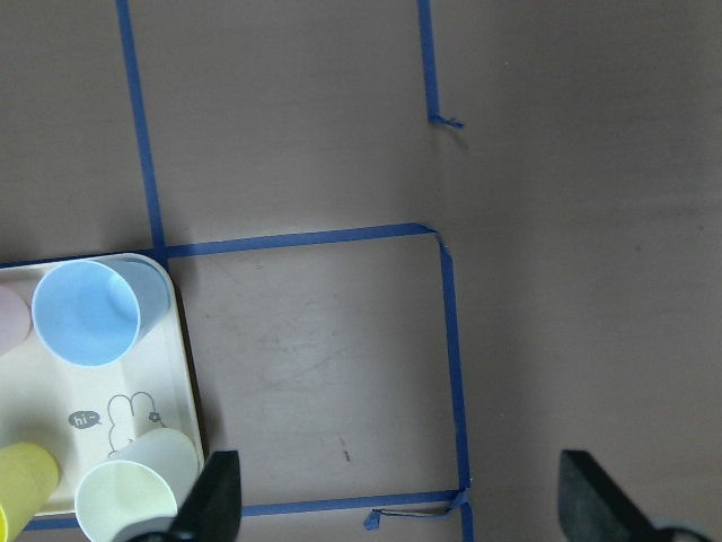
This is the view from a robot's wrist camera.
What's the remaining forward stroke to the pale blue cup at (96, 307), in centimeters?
27.0
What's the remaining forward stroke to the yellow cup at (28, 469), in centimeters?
25.7
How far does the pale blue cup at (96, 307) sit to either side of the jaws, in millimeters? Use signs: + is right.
-235
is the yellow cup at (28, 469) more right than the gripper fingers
no
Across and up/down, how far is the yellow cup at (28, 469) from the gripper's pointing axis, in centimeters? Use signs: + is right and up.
[-29.3, -13.6]
